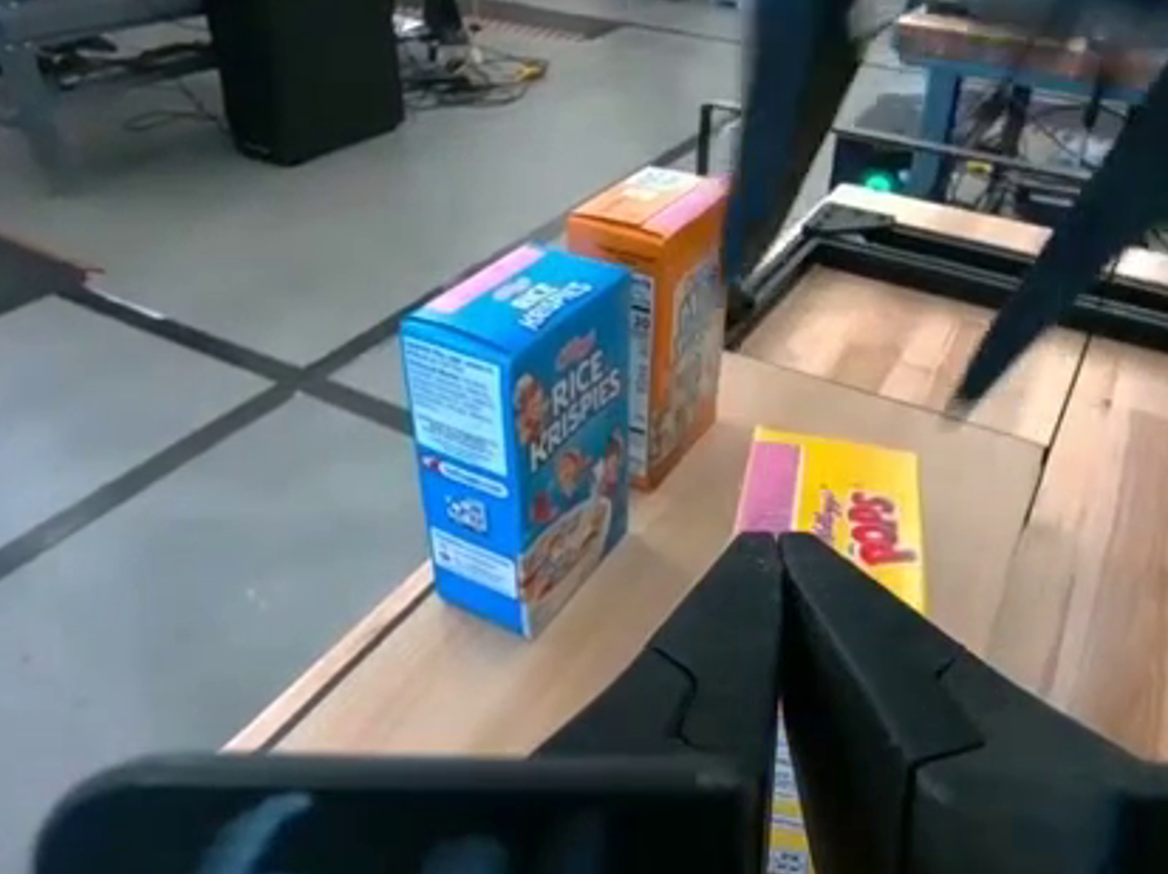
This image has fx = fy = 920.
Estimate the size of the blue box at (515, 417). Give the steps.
Real size ~ 13.5 cm
Endpoints: (512, 631), (518, 250)
Size in pixels = sqrt((518 - 512)**2 + (631 - 250)**2) = 381 px
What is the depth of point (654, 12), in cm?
534.2
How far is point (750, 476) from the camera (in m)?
0.23
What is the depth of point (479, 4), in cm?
514.4
